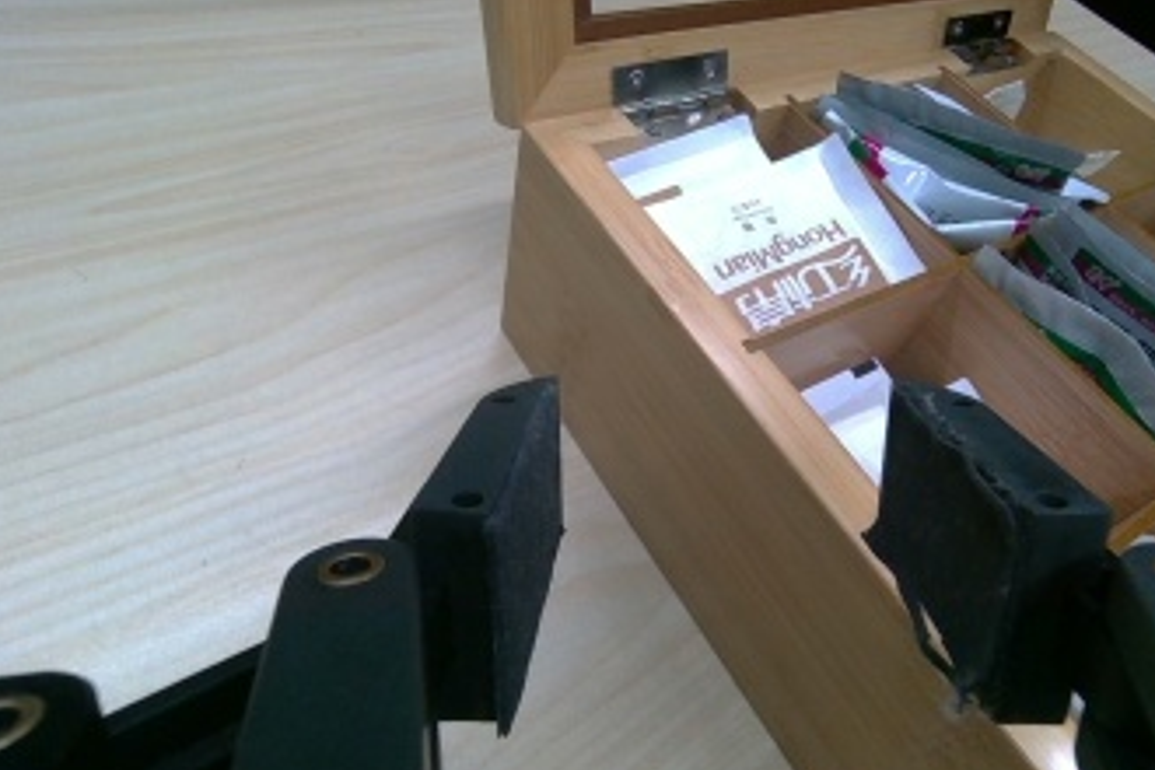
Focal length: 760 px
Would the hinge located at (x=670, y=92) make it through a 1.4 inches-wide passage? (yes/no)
yes
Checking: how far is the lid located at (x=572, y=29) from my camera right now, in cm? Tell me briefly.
The camera sees the lid located at (x=572, y=29) at a depth of 18.0 centimeters.
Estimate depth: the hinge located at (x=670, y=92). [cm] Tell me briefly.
The estimated depth of the hinge located at (x=670, y=92) from the camera is 20.2 centimeters.
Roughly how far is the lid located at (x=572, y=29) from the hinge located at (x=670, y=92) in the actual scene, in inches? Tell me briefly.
The lid located at (x=572, y=29) and the hinge located at (x=670, y=92) are 1.3 inches apart.
